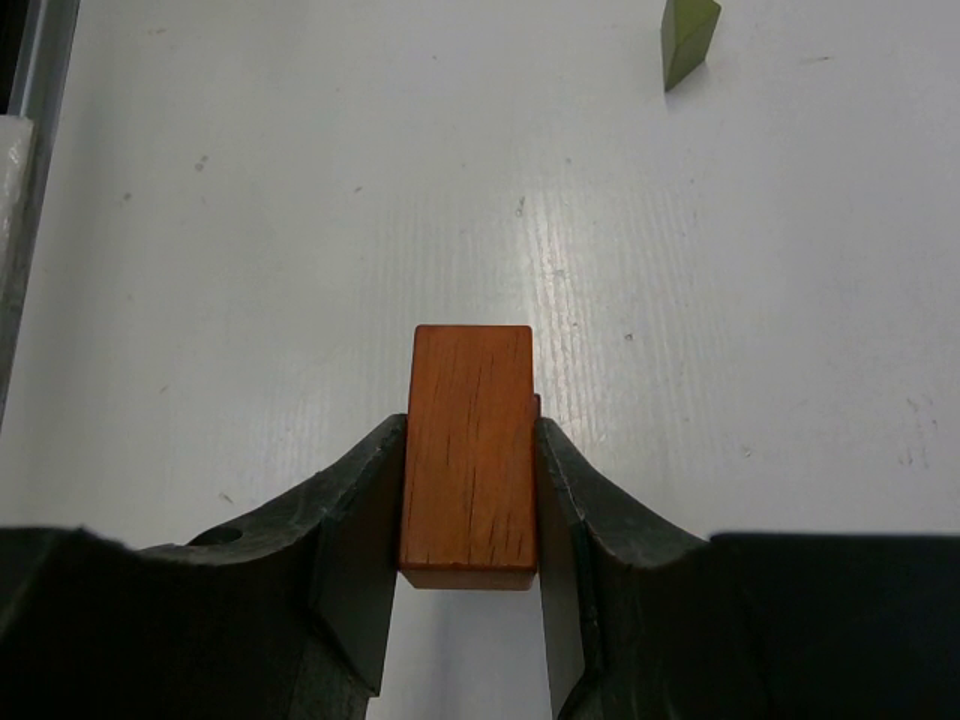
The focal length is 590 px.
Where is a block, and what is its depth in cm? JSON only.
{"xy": [468, 533], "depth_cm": 12.4}
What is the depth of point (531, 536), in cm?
12.4
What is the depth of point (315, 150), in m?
0.285
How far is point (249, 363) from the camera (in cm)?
25.7
